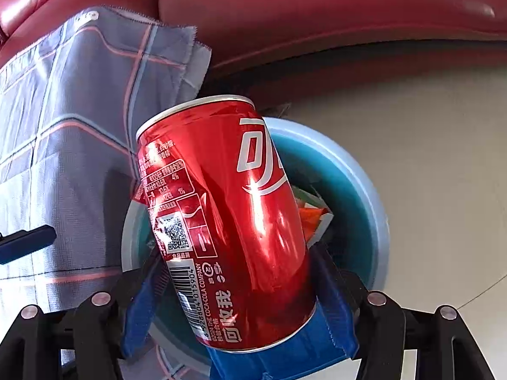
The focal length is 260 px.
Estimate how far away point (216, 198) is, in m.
0.083
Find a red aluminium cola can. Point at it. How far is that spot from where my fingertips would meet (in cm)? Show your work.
Where the fingertips would meet: at (242, 255), depth ≈ 12.9 cm
Red aluminium cola can: at (223, 212), depth ≈ 8.2 cm
Forward = object depth - fingertip depth = 8.2 - 12.9 = -4.7 cm
Right of the fingertips ≈ -0.6 cm
Down from the fingertips ≈ -2.7 cm
Straight-line distance = √(forward² + right² + down²) = √((-4.7)² + (-0.6)² + (-2.7)²) = 5.5 cm
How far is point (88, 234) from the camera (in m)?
0.211
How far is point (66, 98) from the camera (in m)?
0.228
